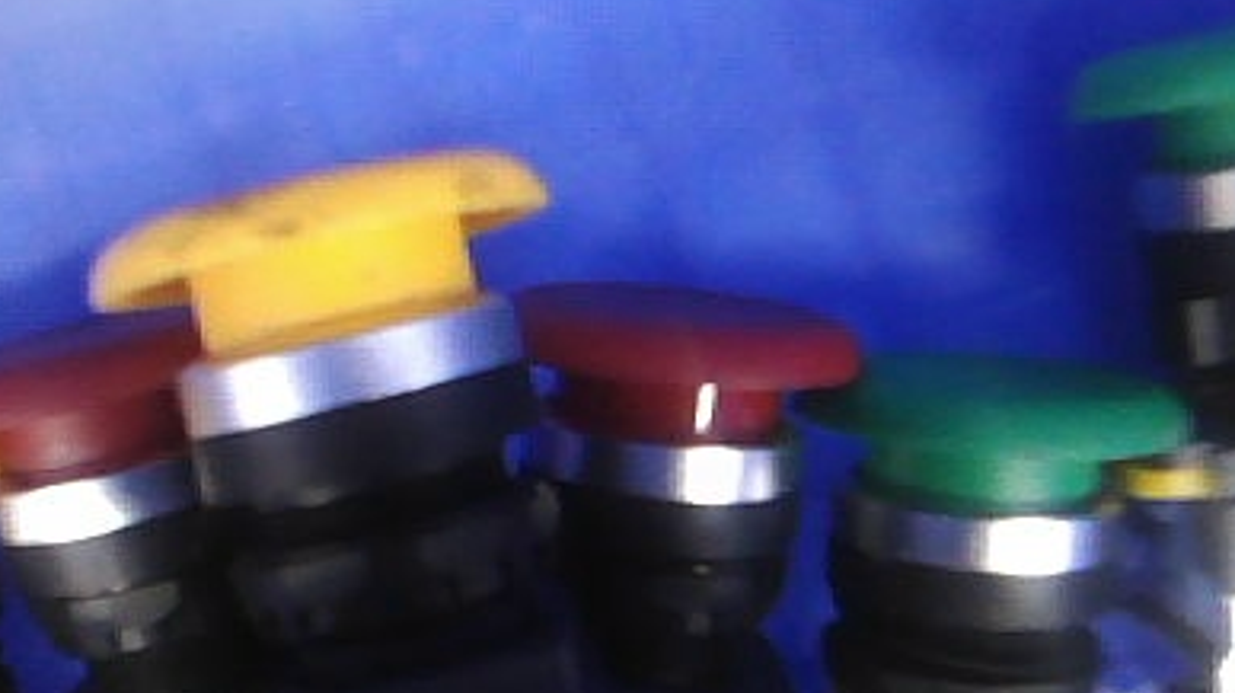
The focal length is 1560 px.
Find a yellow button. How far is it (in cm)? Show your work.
Location: (330, 253)
Edge pixels: (112, 309), (542, 201)
Span in the image = sqrt((542 - 112)^2 + (309 - 201)^2) = 443 px
True span ≈ 3.8 cm
Depth = focal length * true span / span in the image = 1560 * 3.8 / 443 = 13.4 cm
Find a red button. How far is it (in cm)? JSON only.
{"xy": [74, 403], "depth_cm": 14.7}
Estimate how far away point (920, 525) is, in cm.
15.4
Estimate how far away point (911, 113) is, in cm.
17.6
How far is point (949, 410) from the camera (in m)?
0.152
